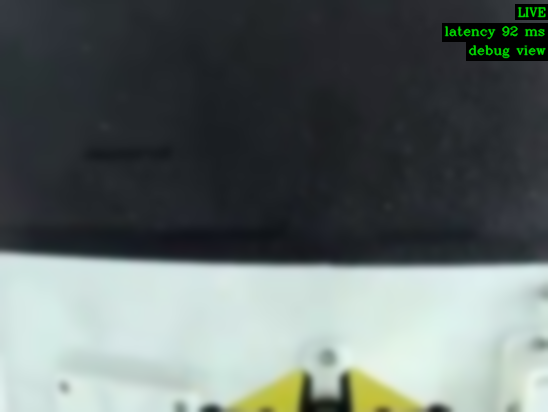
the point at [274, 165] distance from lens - 5.6 inches
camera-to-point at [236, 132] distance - 5.7 inches
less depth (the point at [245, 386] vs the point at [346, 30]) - the point at [245, 386]
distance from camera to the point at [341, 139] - 5.5 inches
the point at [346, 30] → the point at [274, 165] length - 2.5 inches
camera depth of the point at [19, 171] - 6.1 inches
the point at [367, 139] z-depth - 5.5 inches
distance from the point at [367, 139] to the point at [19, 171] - 6.0 inches
